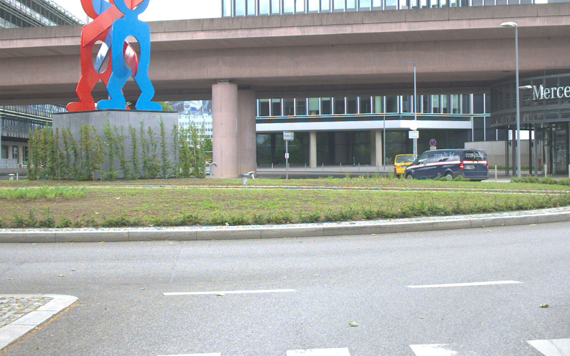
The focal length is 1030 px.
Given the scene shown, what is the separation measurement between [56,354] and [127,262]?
7343 mm

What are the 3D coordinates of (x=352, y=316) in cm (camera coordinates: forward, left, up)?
(1012, -67, -135)

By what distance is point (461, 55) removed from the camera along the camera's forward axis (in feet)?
246

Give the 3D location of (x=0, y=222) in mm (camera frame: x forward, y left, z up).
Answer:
(19711, 5461, -860)

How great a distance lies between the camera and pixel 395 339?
8696 mm

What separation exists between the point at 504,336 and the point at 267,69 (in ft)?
232

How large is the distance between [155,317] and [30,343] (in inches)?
67.1

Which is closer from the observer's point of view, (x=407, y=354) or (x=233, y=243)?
(x=407, y=354)

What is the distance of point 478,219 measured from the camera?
21010 millimetres

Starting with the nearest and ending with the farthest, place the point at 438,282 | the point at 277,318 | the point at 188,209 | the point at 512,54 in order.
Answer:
the point at 277,318 < the point at 438,282 < the point at 188,209 < the point at 512,54

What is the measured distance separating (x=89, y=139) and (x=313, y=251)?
19.2 meters

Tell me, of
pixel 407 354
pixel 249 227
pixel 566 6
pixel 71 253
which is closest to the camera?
pixel 407 354

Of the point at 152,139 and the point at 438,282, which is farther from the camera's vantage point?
the point at 152,139

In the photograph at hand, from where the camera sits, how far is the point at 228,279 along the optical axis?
13448 millimetres

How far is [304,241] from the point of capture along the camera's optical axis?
60.4 ft

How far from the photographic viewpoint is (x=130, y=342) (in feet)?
28.0

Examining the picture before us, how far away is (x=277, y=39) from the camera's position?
75467 mm

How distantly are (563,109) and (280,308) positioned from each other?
65454mm

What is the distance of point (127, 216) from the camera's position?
65.4 ft

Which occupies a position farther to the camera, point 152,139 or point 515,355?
point 152,139

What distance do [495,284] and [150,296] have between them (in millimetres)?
4355

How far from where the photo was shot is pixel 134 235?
18.4m

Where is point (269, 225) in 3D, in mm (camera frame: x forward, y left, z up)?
(20345, 298, -938)
